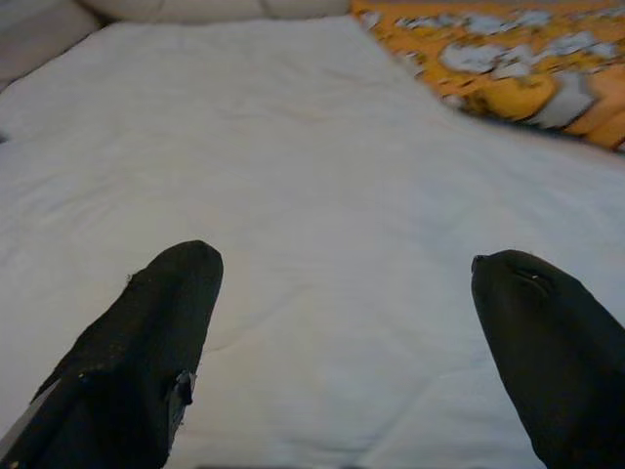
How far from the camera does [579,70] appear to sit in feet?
2.162

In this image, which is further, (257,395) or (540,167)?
(540,167)

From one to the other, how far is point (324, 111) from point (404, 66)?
248 millimetres

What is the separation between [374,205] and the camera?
0.416m

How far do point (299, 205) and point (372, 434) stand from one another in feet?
0.751

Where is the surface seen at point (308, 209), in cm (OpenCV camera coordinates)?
(-0.7, -2.8, 41.0)

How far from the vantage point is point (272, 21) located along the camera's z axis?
3.190 ft

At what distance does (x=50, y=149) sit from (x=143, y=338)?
554 mm

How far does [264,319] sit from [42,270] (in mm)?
199

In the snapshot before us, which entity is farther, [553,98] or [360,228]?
[553,98]

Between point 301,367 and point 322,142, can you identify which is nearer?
point 301,367

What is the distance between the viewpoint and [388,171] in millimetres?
467

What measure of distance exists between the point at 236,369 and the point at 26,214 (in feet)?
0.937

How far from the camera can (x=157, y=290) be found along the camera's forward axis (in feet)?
0.241

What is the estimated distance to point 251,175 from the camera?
0.461 m

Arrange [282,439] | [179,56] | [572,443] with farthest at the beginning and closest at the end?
[179,56] → [282,439] → [572,443]

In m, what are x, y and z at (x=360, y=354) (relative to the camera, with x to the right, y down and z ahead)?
(0.033, 0.085, 0.291)

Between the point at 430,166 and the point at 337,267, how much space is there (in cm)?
20.4

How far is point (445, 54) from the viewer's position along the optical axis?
0.772 m

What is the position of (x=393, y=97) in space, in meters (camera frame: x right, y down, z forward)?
(0.123, -0.221, 0.635)

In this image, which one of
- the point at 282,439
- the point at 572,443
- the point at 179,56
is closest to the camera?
the point at 572,443

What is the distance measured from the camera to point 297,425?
0.262 m

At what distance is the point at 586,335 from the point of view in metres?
0.065
